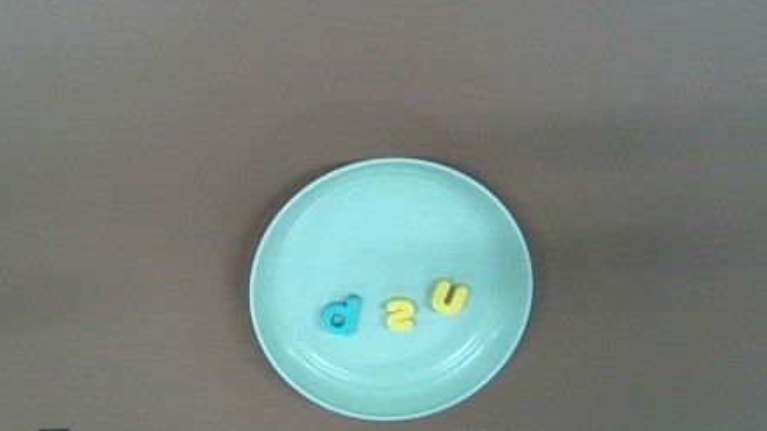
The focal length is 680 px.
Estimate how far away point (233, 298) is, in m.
0.501
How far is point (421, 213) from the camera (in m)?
0.480
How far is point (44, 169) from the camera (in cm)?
47.3
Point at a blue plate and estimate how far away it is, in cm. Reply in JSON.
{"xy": [387, 233], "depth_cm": 48.4}
